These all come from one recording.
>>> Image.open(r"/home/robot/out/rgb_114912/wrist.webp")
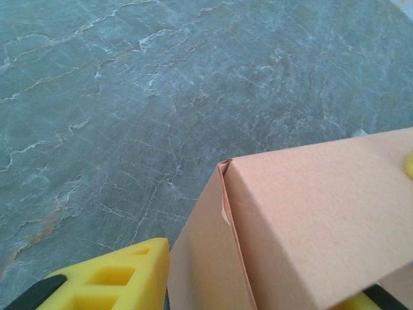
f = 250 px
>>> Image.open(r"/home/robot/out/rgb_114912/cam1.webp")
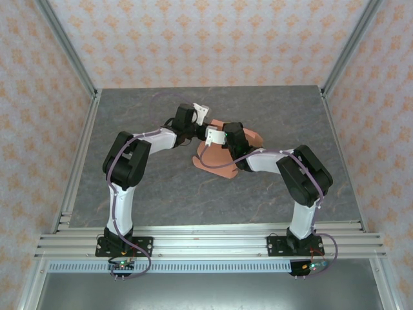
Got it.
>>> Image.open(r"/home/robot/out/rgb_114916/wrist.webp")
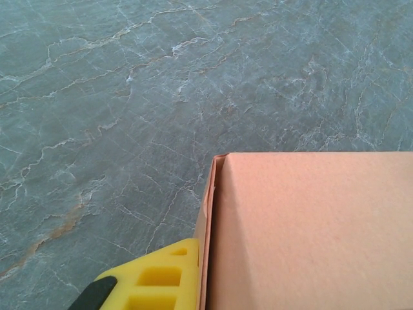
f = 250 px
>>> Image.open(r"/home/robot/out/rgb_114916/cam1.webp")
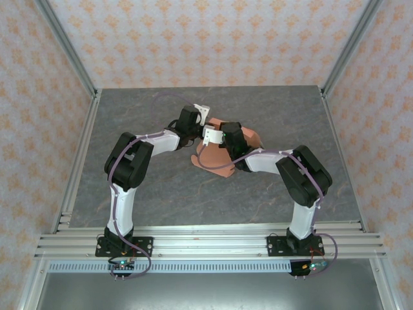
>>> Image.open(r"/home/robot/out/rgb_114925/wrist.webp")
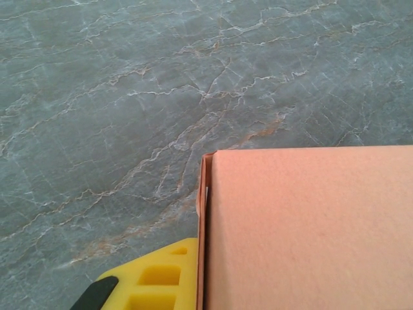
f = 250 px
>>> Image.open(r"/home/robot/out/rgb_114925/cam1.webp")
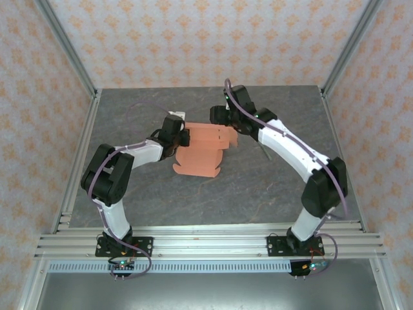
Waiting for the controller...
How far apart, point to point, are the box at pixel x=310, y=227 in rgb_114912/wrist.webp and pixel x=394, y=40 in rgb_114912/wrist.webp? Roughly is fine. 45 cm
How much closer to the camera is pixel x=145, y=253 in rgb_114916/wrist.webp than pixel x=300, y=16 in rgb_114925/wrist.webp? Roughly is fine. 10 cm
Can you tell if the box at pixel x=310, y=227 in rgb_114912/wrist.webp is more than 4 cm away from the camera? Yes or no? yes
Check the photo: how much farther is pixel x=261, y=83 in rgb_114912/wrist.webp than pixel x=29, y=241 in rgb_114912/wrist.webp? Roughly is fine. 11 cm
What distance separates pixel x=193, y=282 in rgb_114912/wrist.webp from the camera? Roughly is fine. 10 cm
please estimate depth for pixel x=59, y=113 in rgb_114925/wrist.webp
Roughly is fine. 18 cm
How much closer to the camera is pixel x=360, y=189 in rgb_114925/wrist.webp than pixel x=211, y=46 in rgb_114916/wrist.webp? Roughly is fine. 17 cm
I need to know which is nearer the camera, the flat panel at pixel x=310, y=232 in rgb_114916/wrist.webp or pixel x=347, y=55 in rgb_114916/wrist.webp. the flat panel at pixel x=310, y=232 in rgb_114916/wrist.webp
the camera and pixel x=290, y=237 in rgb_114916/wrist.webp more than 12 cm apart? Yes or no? no
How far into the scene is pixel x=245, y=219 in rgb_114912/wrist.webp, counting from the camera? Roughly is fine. 7 cm
